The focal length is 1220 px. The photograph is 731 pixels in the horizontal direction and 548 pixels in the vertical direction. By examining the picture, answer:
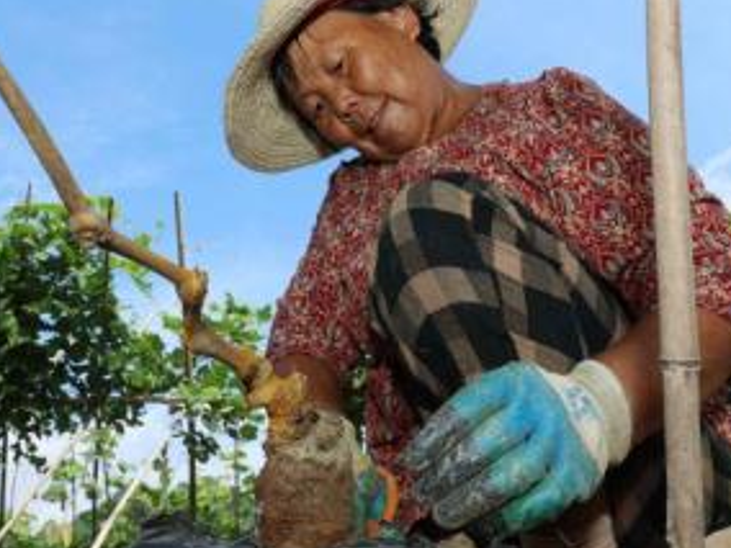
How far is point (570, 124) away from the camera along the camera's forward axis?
1948 mm

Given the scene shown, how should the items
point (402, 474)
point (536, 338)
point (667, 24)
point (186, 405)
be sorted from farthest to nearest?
point (186, 405) → point (402, 474) → point (536, 338) → point (667, 24)

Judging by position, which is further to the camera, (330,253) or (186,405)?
(186,405)

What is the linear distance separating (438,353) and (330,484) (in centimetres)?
53

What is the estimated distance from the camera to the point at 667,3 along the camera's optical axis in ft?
3.93

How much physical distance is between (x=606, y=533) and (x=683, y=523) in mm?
384

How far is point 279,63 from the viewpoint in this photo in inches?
89.6

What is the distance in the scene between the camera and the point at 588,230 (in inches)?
73.8

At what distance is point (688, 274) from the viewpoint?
1.17 metres

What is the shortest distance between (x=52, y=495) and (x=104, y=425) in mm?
447

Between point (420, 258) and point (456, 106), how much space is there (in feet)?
1.63

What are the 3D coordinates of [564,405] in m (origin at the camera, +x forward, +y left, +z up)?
(1.37, -0.22, -0.15)

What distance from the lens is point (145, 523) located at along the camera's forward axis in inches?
47.9

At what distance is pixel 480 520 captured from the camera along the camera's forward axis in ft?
4.63

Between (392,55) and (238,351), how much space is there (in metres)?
1.07

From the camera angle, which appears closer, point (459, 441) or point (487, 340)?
point (459, 441)

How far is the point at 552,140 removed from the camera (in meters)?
1.92

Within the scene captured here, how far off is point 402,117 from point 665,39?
0.93 m

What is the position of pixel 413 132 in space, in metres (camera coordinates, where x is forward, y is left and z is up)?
(2.10, -0.08, 0.24)

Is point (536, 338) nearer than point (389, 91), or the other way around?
point (536, 338)

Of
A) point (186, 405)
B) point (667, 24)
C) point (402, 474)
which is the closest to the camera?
point (667, 24)

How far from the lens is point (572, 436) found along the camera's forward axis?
1.37 meters

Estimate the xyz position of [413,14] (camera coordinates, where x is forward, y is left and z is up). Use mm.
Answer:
(2312, -91, 497)
